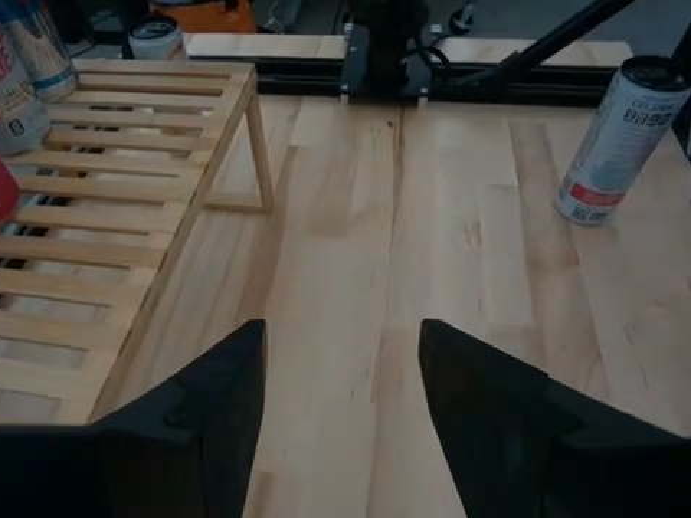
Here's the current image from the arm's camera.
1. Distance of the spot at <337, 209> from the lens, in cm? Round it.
52cm.
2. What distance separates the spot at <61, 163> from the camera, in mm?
312mm.
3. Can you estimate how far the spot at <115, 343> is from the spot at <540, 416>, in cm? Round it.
21cm.
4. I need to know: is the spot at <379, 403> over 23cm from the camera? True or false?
True.
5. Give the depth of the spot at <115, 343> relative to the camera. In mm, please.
223mm.
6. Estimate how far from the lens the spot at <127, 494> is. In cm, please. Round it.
4cm.
